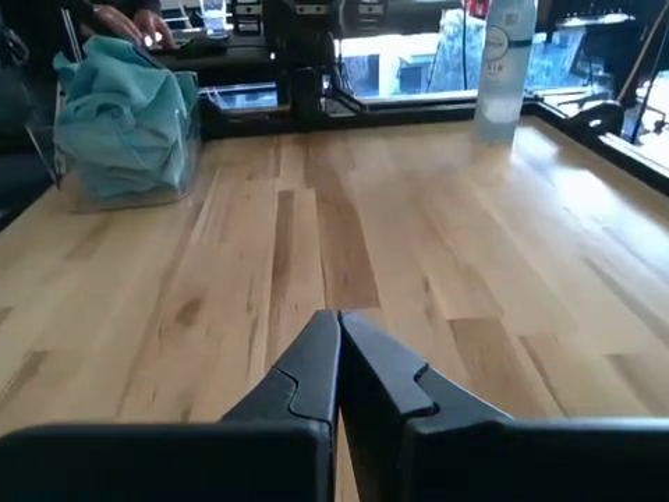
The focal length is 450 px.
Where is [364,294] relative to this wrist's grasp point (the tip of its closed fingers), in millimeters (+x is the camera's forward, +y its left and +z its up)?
(260, -22, -17)

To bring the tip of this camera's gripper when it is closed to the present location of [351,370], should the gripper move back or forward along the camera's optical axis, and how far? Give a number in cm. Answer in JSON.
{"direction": "back", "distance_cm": 2.5}

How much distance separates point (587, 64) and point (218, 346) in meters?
3.457

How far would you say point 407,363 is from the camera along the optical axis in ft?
0.253

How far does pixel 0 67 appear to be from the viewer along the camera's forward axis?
0.784 meters

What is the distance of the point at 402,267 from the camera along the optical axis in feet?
1.316

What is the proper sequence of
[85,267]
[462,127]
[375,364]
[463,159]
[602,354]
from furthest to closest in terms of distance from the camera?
[462,127] → [463,159] → [85,267] → [602,354] → [375,364]

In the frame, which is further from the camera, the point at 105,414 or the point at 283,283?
the point at 283,283

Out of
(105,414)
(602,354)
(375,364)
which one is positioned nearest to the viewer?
(375,364)

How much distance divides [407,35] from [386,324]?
0.927 m

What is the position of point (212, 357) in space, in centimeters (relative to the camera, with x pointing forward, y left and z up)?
(31.3, 8.6, -7.5)

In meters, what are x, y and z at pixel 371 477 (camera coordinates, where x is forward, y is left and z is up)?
(0.076, -0.006, -0.038)

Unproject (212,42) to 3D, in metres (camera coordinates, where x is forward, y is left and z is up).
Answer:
(1.066, 0.295, 0.502)

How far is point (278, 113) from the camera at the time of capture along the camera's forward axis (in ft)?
2.561

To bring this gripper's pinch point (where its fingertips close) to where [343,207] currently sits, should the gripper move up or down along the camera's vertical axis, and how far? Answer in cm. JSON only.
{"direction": "up", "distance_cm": 6.7}

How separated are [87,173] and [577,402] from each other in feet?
1.646

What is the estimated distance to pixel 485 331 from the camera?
12.99 inches

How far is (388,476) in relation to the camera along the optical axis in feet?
0.221

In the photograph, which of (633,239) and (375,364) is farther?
(633,239)

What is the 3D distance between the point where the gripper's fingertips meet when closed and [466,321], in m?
0.250

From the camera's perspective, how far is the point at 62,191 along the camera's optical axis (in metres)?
0.570

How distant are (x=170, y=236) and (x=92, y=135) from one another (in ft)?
0.437

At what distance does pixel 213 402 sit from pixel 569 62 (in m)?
3.542

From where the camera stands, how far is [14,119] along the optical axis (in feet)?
2.637

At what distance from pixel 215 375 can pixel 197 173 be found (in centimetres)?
37.6

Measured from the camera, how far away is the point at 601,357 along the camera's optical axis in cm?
30.6

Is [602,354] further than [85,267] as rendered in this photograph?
No
